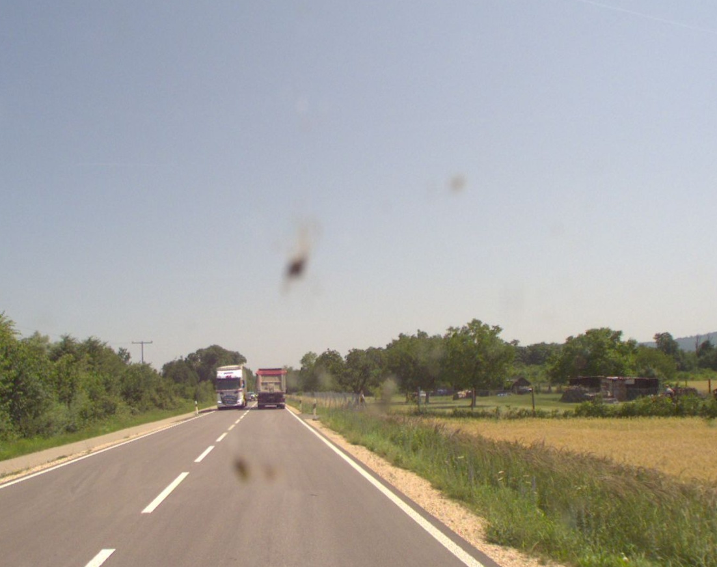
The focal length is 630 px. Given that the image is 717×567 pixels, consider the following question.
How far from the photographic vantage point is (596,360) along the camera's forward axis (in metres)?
74.9

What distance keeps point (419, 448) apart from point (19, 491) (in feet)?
30.6

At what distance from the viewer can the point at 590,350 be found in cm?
7793

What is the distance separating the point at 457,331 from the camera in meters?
65.9

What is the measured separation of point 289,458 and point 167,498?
5.60 metres

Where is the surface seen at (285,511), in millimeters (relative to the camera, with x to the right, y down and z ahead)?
(-922, 2829, 7614)

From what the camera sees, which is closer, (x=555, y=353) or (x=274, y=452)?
(x=274, y=452)

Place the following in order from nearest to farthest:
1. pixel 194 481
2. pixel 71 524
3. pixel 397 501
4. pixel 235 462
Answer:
pixel 71 524 → pixel 397 501 → pixel 194 481 → pixel 235 462

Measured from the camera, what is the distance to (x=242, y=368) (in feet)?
205

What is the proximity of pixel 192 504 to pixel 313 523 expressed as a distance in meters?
2.07

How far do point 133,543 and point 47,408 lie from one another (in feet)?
74.3

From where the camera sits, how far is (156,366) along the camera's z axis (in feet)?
226

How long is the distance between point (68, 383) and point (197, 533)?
25.3 metres

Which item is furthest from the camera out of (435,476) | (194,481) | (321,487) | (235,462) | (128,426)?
(128,426)

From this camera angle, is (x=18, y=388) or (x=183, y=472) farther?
(x=18, y=388)

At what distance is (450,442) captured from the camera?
41.5ft

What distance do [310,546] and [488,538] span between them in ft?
6.43

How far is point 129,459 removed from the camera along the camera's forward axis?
1446 cm

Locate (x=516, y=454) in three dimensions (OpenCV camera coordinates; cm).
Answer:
(237, 260, 989)

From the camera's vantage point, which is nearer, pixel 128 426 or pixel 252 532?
pixel 252 532

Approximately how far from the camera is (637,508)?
675 cm

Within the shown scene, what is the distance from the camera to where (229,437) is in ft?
68.7

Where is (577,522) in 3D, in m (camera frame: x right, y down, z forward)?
(2.20, 2.43, 6.59)
